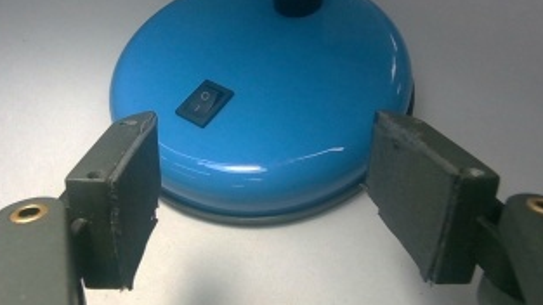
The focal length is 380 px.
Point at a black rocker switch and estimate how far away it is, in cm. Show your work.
Pixel: (205, 101)
Opposite edges: (188, 120), (221, 87)
Span in pixels = sqrt((221 - 188)^2 + (120 - 87)^2) = 47 px
Real span ≈ 2.0 cm
Depth = focal length * real span / span in pixels = 380 * 2.0 / 47 = 16.2 cm
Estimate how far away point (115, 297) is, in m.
0.14
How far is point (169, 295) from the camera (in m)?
0.14
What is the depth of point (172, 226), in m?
0.15
